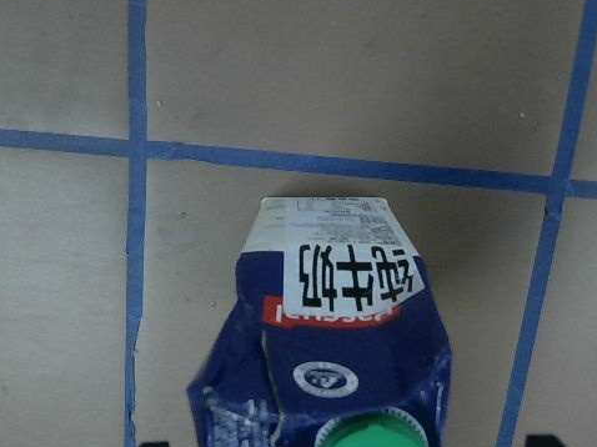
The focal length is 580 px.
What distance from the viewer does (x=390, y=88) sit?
1.034 feet

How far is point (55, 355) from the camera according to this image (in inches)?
14.24

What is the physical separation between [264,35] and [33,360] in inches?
9.58

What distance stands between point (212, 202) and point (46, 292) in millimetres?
118

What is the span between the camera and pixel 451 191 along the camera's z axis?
1.074 feet

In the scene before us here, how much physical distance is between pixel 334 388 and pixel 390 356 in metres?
0.022

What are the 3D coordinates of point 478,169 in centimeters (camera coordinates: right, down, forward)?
(10.0, -3.0, 32.4)

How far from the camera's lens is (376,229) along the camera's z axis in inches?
10.13

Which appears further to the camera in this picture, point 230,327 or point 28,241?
point 28,241

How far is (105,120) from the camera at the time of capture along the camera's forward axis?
32.5cm

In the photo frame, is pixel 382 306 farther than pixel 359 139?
No

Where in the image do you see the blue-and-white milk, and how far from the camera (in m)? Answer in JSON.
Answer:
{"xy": [336, 304], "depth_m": 0.199}

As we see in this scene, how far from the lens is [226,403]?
150 millimetres

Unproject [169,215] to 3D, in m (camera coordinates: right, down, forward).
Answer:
(-0.075, -0.005, 0.337)

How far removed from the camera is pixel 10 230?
0.343 metres

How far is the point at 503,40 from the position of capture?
30.7cm

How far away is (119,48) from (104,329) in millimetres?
166

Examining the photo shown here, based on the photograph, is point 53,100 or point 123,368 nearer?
point 53,100
